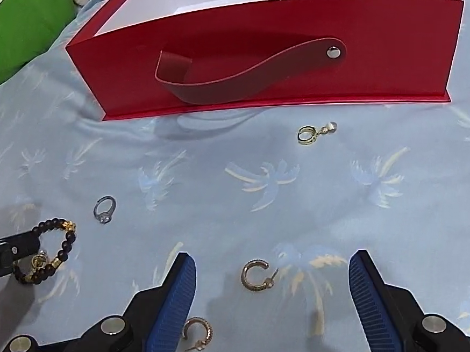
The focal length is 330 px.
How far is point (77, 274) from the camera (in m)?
0.202
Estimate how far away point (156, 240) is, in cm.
20.9
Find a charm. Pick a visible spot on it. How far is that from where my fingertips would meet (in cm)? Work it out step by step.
Where the fingertips would meet: pixel (275, 270), depth ≈ 12.9 cm
Charm: pixel (313, 132), depth ≈ 24.5 cm
Forward = object depth - fingertip depth = 24.5 - 12.9 = 11.6 cm
Right of the fingertips ≈ 3.0 cm
Down from the fingertips ≈ -7.0 cm
Straight-line distance = √(forward² + right² + down²) = √(11.6² + 3.0² + (-7.0)²) = 13.9 cm
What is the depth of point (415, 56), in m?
0.222
